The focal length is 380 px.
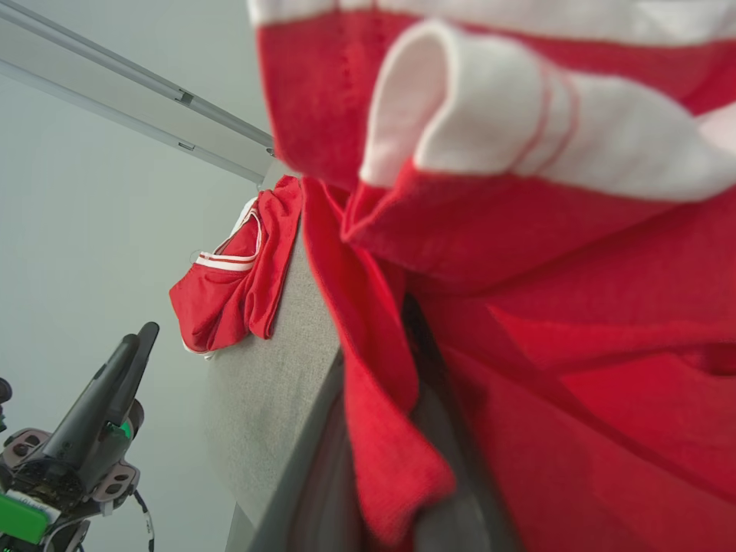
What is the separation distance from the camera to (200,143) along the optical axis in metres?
0.865

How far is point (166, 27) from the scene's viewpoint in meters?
0.639

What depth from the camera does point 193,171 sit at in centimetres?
86.0

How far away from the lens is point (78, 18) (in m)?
0.635
